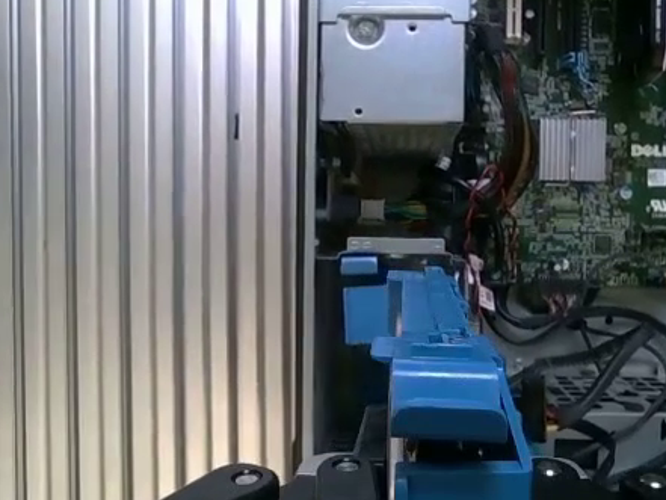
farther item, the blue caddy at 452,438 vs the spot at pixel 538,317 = The spot at pixel 538,317
